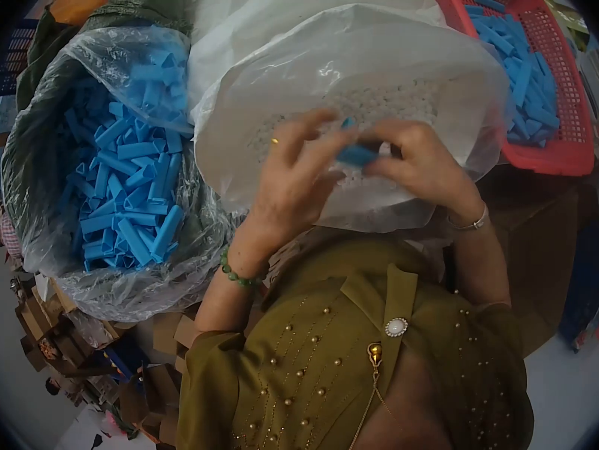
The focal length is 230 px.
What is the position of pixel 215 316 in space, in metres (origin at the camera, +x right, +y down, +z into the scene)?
(-0.110, 0.119, 0.269)

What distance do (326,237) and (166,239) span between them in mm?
266

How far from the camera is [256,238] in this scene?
8.82 inches

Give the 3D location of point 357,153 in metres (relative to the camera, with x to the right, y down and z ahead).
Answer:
(0.061, -0.077, 0.232)

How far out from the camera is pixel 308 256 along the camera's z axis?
357 mm

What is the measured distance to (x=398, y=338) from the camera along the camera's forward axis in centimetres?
16.0

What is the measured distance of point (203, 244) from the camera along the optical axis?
0.377 metres

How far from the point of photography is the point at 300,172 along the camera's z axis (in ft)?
0.587

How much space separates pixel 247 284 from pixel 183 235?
0.186 m

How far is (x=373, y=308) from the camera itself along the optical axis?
198mm

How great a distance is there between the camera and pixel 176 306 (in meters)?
0.429

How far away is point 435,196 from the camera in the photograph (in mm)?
182

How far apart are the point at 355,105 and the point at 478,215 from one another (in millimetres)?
214

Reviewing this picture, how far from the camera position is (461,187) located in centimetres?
17.1

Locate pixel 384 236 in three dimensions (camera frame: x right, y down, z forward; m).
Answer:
(0.135, 0.019, 0.351)
